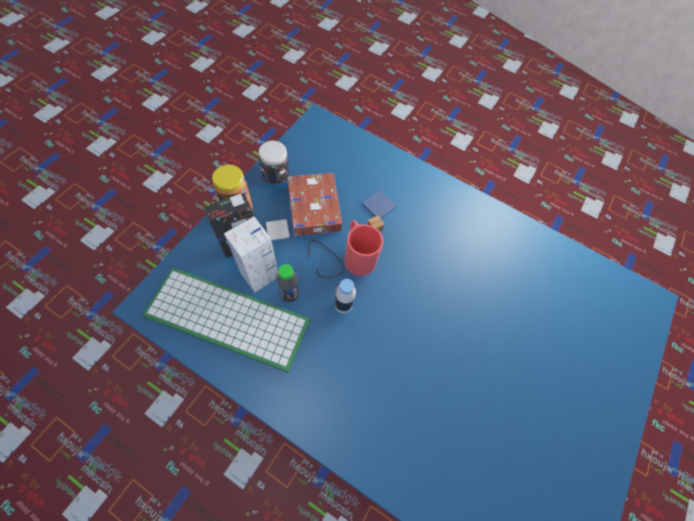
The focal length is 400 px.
Let me know the depth of the box at (253, 253). Report lengths in meters. Roughly is fine.
Answer: 0.8 m
So is the bottle at (344, 296) further from the camera than 1 m, would you say?
Answer: nope
From the camera's point of view, is the tile at (278, 229) or the point at (255, 85) farther away?
Answer: the point at (255, 85)
